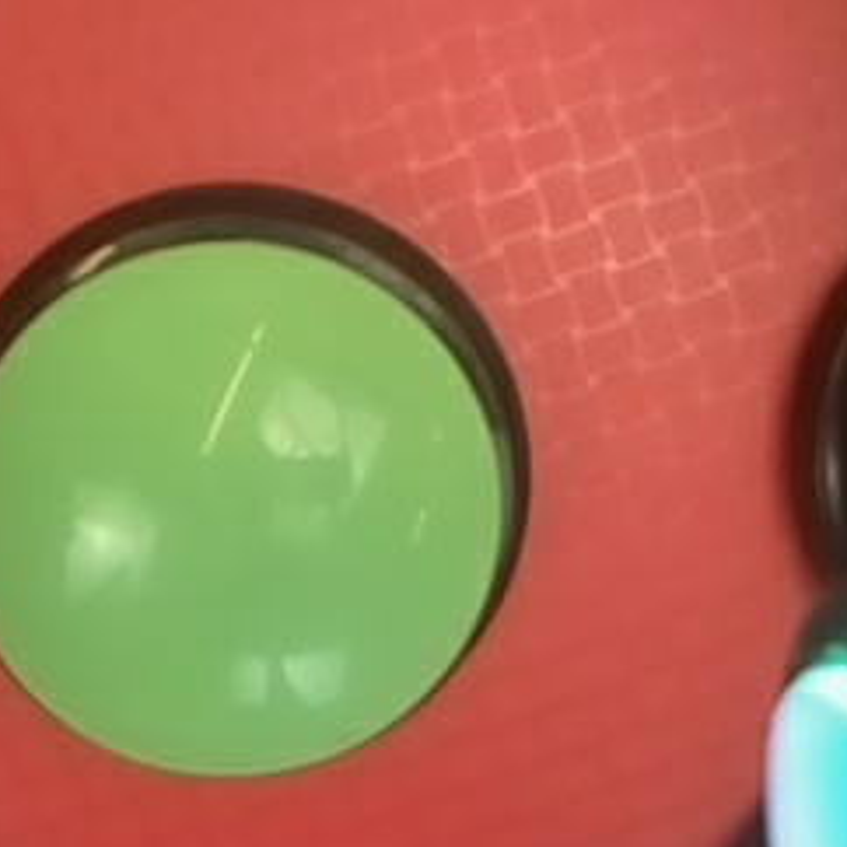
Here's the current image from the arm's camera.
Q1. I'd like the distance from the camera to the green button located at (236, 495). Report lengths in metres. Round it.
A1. I'd estimate 0.14 metres.

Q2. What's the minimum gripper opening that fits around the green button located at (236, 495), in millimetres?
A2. I'd say 68 millimetres.

